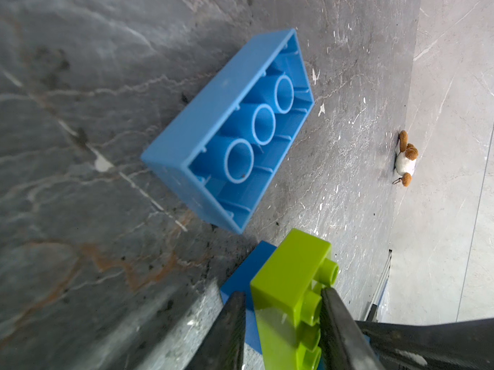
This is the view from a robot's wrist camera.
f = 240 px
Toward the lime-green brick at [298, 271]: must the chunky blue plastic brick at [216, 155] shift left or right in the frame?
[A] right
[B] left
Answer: [A]
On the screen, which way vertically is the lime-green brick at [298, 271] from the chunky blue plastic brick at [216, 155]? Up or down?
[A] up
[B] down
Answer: [B]
